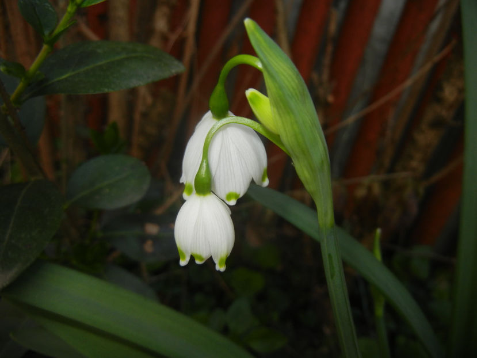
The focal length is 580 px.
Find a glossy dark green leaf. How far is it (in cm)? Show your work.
Location: (102, 68)
Edges: (26, 89), (178, 61)
Size in the image = √((178 - 26)² + (89 - 61)²) = 155 px
Actual size ≈ 3.6 cm
Distance = focal length · actual size / size in the image = 580 · 3.6 / 155 = 13.5 cm
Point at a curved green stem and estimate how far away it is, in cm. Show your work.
Location: (204, 163)
Edges: (194, 179), (259, 123)
Size in the image = √((259 - 194)² + (179 - 123)²) = 86 px
Actual size ≈ 1.6 cm
Distance = focal length · actual size / size in the image = 580 · 1.6 / 86 = 10.8 cm
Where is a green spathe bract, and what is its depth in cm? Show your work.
Location: (294, 120)
Edges: (251, 20), (332, 224)
Size in the image = √((332 - 251)² + (224 - 20)²) = 219 px
Actual size ≈ 3.9 cm
Distance = focal length · actual size / size in the image = 580 · 3.9 / 219 = 10.3 cm
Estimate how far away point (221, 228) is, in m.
0.108
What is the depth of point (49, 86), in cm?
13.0
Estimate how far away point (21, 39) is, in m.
0.168
